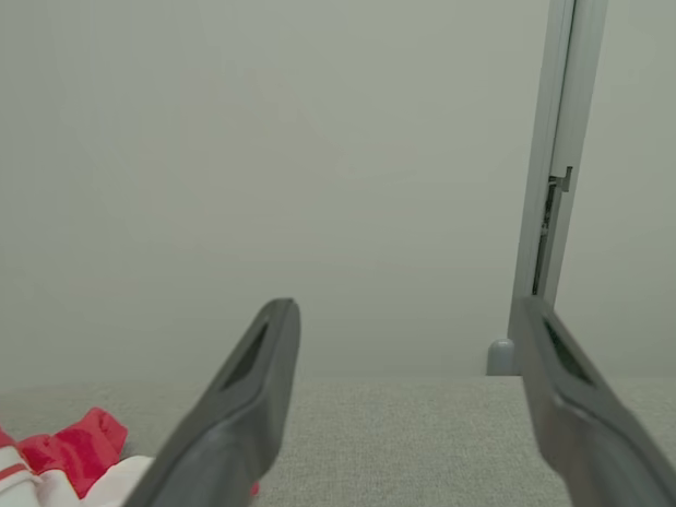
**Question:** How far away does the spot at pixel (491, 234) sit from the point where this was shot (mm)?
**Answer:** 733 millimeters

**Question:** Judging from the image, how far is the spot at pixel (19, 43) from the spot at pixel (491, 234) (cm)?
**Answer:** 62.9 centimeters

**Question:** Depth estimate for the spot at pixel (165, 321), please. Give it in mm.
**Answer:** 800 millimeters

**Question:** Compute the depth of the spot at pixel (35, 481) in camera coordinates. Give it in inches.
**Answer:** 10.5 inches

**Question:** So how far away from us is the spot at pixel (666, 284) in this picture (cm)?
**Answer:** 73.7 centimeters

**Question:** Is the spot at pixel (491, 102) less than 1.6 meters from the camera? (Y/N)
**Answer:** Y

